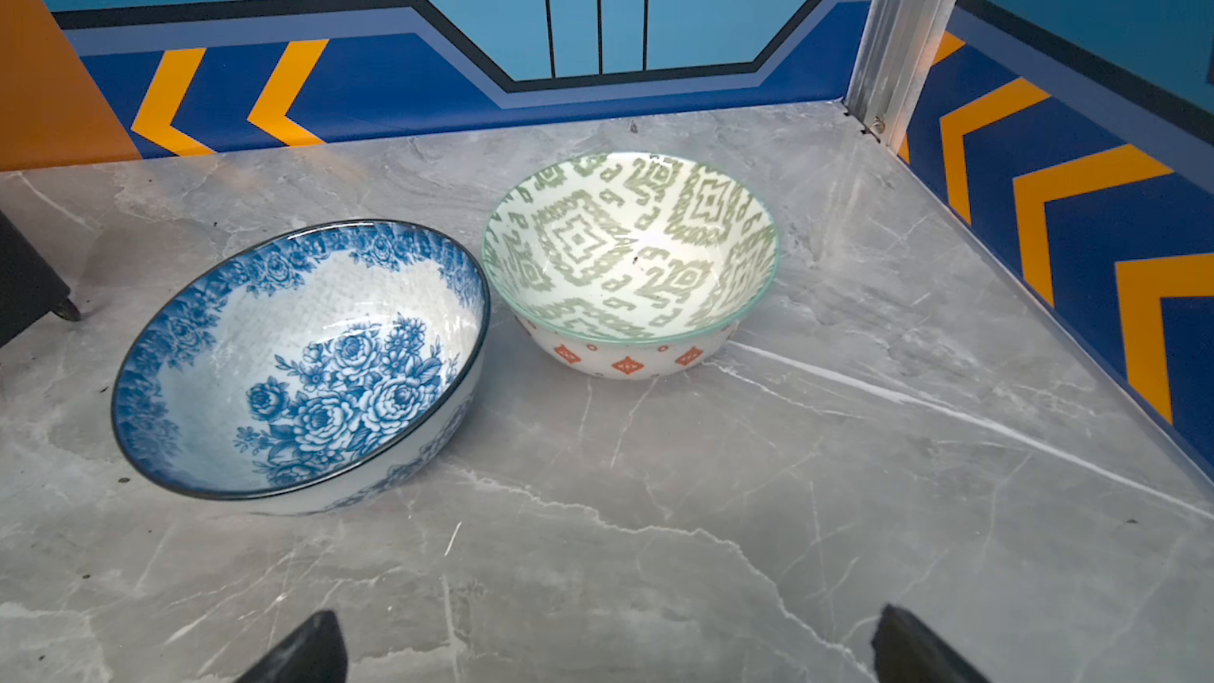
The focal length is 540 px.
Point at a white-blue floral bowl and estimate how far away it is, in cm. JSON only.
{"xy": [295, 383], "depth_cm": 21.9}
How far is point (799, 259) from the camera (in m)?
0.29
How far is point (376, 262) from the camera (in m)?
0.23
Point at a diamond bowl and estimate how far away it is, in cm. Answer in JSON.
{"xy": [629, 245], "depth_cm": 26.8}
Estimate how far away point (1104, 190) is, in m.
0.29
